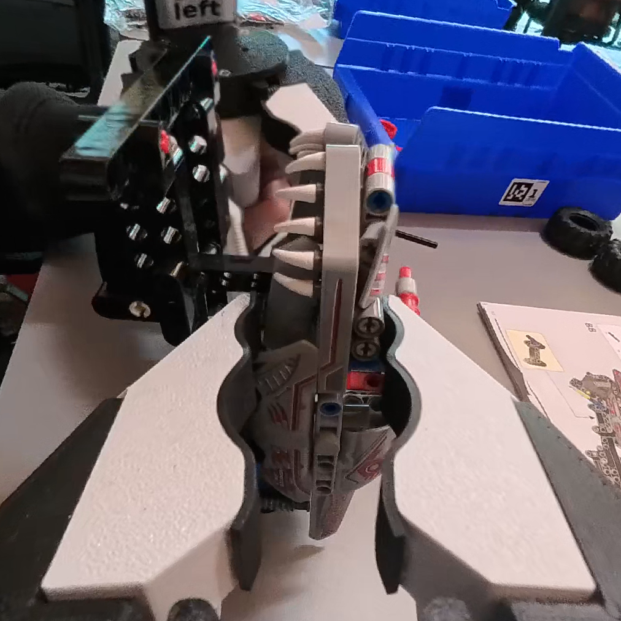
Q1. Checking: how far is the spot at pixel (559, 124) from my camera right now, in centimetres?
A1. Maybe 41.7 centimetres.

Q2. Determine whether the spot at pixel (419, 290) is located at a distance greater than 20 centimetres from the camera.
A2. yes

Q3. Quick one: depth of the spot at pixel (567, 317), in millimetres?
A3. About 384 millimetres.

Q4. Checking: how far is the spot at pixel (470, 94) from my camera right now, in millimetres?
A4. Somewhere near 602 millimetres.

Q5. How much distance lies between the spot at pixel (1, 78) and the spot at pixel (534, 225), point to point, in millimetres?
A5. ~1384 millimetres

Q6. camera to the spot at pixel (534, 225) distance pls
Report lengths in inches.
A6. It's roughly 19.5 inches from the lens.

